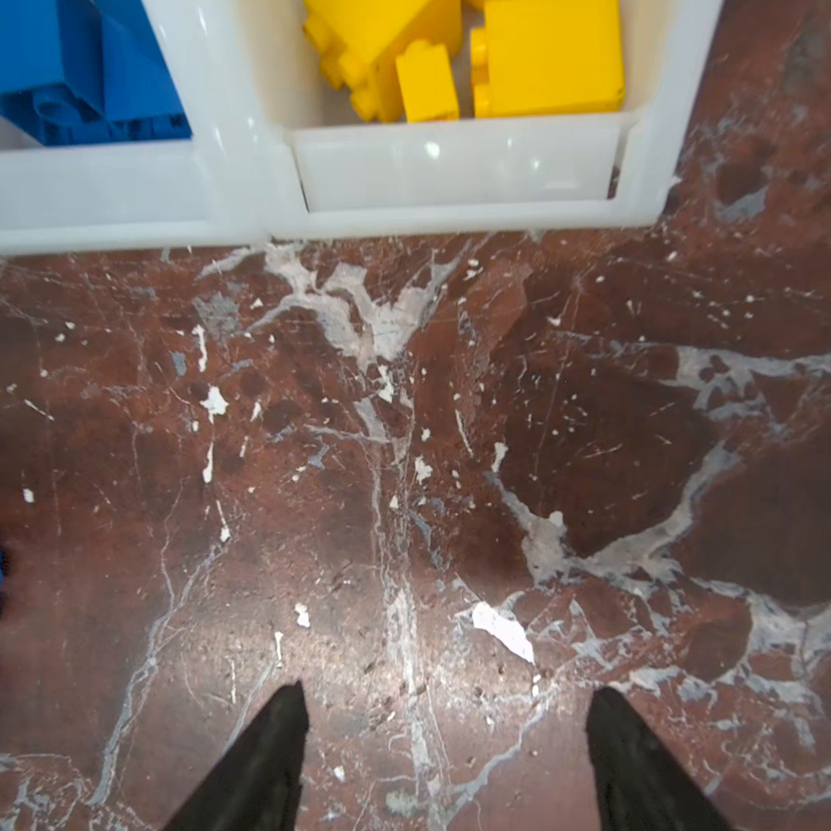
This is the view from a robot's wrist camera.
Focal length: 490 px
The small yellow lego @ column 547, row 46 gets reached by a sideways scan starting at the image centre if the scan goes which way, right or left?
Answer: Right.
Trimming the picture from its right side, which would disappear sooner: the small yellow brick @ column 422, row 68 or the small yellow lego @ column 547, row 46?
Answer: The small yellow lego.
